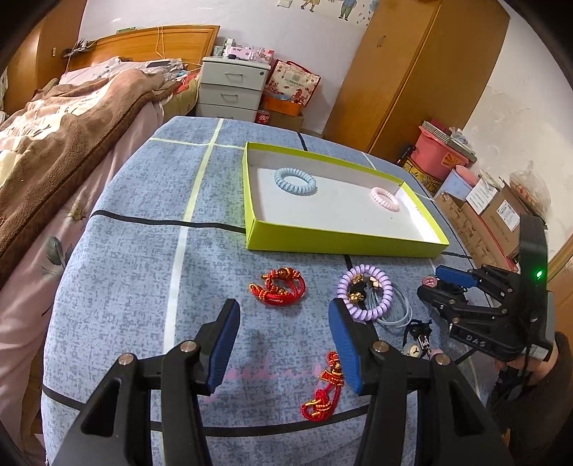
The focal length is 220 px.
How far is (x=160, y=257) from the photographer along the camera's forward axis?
0.498 feet

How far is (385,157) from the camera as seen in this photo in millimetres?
1076

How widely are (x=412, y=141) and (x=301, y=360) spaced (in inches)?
50.46

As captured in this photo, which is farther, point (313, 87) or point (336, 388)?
point (313, 87)

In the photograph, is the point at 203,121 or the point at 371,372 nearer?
the point at 371,372

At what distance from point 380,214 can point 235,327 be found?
0.856ft

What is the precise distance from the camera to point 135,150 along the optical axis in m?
0.469

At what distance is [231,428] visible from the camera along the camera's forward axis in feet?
0.309

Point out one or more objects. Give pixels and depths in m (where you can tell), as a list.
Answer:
- lime-green tray [344,245]: 0.198 m
- purple coil tie [385,287]
- pale blue coil hair tie [295,181]
- brown blanket [72,118]
- wardrobe [412,72]

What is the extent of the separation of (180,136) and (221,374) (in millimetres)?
331

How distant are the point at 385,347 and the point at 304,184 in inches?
9.31

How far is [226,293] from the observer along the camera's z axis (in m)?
0.156

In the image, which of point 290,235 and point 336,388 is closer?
point 336,388

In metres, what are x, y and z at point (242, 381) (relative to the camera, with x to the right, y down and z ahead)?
(-0.026, 0.085, 0.119)

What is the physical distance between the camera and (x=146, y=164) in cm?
21.8

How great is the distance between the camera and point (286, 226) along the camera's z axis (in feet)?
0.550

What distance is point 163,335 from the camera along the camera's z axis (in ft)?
0.389

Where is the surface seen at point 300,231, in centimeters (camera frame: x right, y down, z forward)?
(1.4, -1.3, 17.4)
